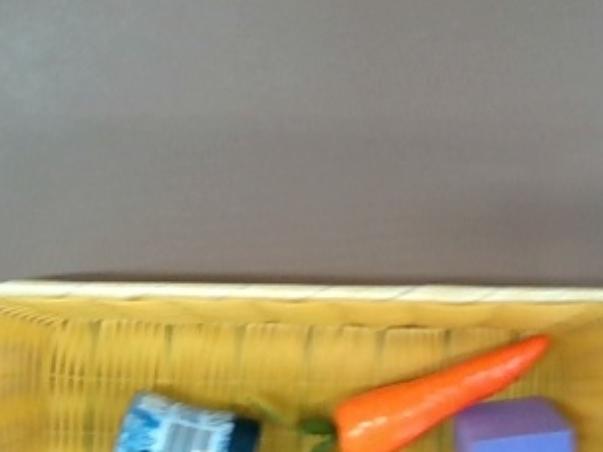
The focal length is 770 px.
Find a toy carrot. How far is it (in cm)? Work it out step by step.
Position in the image: (379, 421)
Endpoints: (394, 383), (420, 435)
Size in the image = √((420 - 394)² + (435 - 383)²) = 58 px
Actual size ≈ 3.4 cm
Depth = focal length · actual size / size in the image = 770 · 3.4 / 58 = 45.1 cm
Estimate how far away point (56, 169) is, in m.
0.465
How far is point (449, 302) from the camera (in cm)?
42.0
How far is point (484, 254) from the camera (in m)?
0.486
